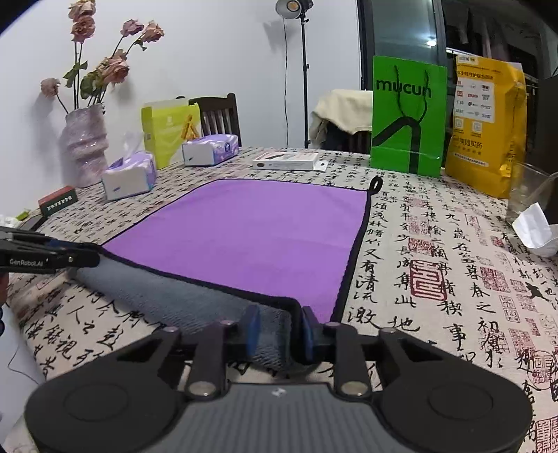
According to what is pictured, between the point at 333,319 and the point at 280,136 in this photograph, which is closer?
the point at 333,319

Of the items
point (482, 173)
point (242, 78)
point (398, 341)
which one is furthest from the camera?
point (242, 78)

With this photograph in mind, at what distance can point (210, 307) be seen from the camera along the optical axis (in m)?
0.16

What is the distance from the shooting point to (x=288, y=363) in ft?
0.46

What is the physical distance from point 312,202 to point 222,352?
0.30 metres

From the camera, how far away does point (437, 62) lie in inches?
50.54

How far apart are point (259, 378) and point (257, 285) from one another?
8.5 cm

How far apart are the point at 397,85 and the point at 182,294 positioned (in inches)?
22.23

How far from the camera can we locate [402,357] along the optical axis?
67 mm

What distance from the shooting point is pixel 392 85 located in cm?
43.7

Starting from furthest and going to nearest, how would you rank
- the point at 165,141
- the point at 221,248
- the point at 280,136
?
the point at 280,136 > the point at 165,141 > the point at 221,248

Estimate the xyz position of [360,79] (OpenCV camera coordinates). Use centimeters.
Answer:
(59.7, -128.9, 156.9)

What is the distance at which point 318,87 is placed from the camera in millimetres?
1576

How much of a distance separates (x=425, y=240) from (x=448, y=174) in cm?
41.5

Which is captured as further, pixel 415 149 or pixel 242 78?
pixel 242 78

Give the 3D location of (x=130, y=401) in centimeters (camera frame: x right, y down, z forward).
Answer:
(-3.4, 3.5, 4.4)

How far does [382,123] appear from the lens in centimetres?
49.6

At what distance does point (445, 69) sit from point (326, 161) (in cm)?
37.7

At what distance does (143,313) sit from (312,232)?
0.19 m

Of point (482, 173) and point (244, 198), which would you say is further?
point (482, 173)

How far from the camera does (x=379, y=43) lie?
4.677 feet

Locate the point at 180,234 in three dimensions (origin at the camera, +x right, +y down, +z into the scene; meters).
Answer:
(-0.119, -0.020, 0.292)

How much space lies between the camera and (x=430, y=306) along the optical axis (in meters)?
0.18
